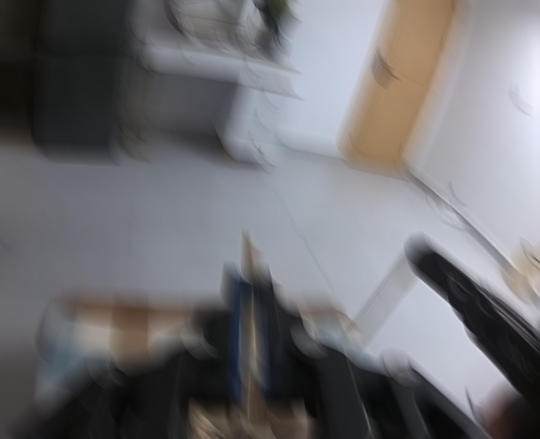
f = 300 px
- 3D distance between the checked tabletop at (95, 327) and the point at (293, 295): 0.80 meters
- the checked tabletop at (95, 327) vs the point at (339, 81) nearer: the checked tabletop at (95, 327)
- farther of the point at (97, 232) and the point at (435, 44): the point at (435, 44)
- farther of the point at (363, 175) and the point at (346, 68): the point at (363, 175)
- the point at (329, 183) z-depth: 2.13 meters
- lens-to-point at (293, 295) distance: 1.10 meters
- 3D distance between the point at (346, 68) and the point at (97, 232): 2.15 meters
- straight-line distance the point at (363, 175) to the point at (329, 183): 0.58 meters
